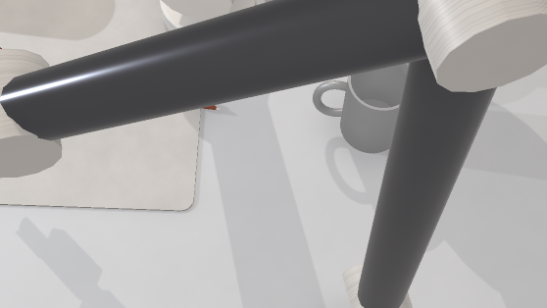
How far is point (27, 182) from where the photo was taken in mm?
1008

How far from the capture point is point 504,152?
1.031 meters

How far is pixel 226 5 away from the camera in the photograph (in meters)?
1.000

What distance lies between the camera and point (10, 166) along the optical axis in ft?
1.592

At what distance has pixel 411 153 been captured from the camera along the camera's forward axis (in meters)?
0.429

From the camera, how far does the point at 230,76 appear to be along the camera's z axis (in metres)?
0.376

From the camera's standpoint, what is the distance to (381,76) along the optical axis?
39.41 inches

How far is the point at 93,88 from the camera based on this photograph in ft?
1.382

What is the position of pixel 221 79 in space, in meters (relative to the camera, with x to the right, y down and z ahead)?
(-0.023, -0.033, 0.380)

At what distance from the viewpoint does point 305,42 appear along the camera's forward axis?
350mm
